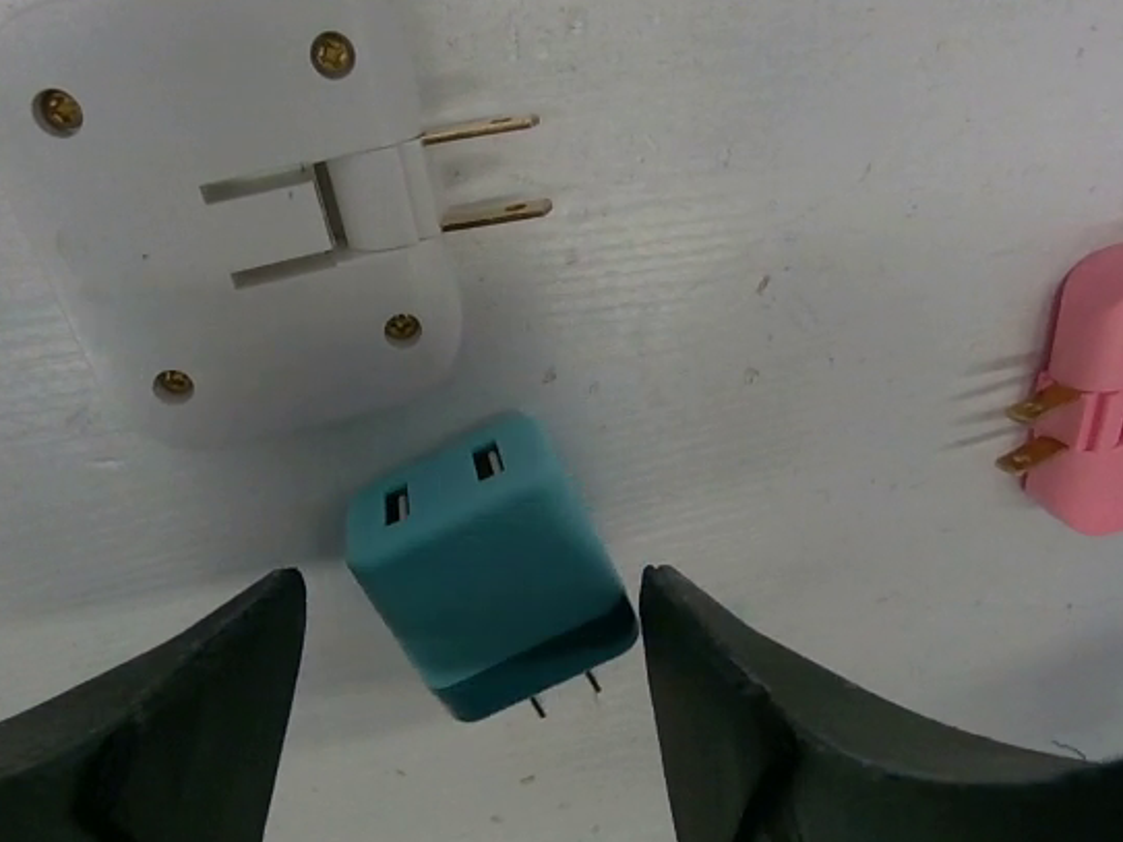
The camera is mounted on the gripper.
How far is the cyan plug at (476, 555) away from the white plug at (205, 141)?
My estimate is 2.9 in.
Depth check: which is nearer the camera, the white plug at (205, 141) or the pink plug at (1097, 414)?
Pretty sure it's the white plug.
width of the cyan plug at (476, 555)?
I'd put it at 1.5 in.
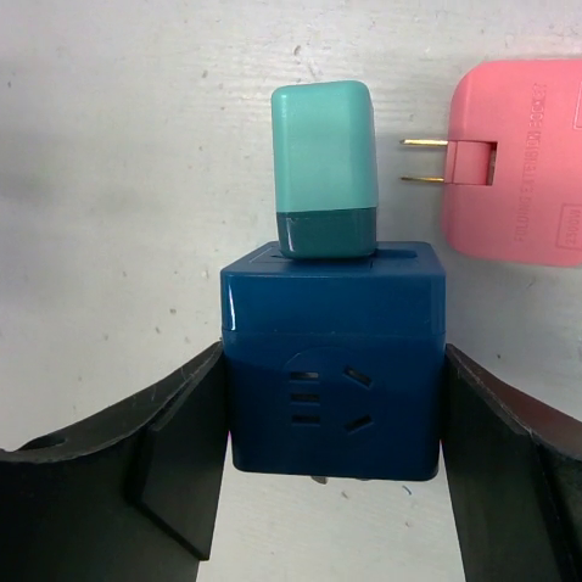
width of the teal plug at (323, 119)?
I'd put it at 1.0 in.
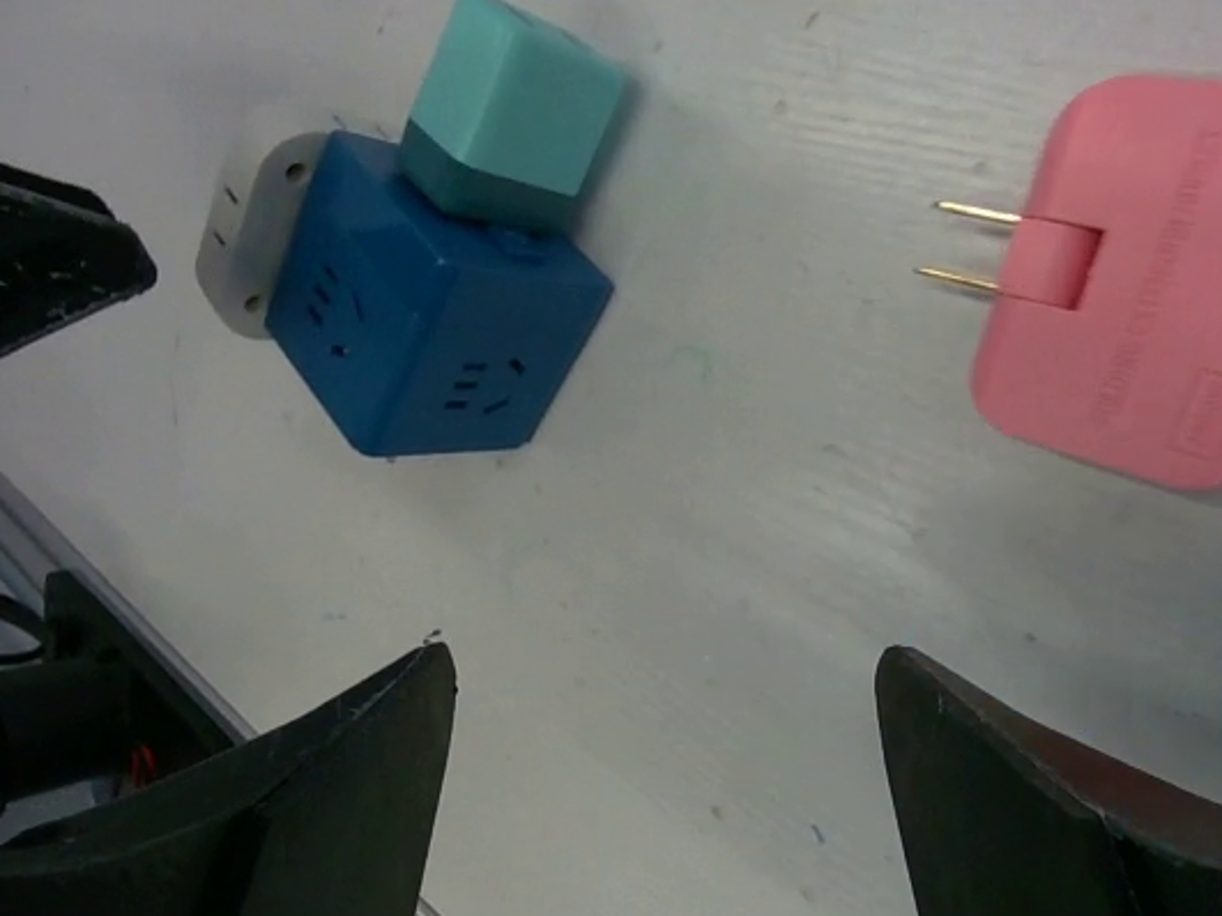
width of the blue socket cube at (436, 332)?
I'd put it at 3.1 in.
